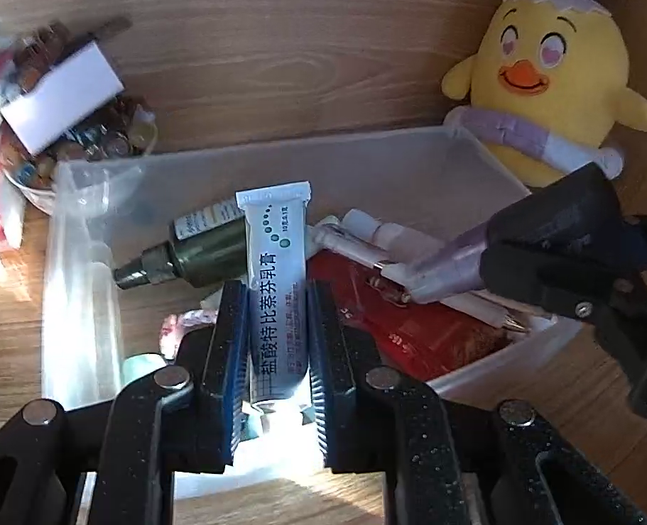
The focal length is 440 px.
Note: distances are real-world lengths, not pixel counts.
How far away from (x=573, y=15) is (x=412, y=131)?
0.183 meters

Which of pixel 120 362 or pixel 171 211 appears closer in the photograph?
pixel 120 362

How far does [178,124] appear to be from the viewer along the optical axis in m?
0.323

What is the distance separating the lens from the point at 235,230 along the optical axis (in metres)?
0.222

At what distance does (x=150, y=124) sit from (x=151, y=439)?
243 millimetres

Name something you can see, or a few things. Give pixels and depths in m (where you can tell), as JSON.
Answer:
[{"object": "white ointment tube", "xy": [276, 265], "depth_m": 0.124}, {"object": "clear plastic bin", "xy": [280, 159]}, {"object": "yellow chick plush", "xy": [542, 81], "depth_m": 0.292}, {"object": "red packet", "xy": [393, 315], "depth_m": 0.238}, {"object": "dark green bottle", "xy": [202, 247], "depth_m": 0.221}]

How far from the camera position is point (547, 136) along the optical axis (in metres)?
0.287

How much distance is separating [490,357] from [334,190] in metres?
0.154

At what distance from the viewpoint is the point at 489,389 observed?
0.217m

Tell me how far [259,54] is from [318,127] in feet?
0.312

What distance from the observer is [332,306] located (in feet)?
0.358

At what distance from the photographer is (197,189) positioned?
0.235 meters

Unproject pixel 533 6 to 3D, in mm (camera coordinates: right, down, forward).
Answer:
(180, -199, 284)

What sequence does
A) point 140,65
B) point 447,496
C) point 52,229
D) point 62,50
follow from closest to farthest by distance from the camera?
point 447,496
point 52,229
point 62,50
point 140,65

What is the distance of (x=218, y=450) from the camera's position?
0.233 ft

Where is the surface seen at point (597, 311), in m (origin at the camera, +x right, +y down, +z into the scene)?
(0.074, 0.016, 0.102)

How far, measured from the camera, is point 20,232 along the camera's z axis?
0.245 meters

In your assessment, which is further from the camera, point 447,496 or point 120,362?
point 120,362
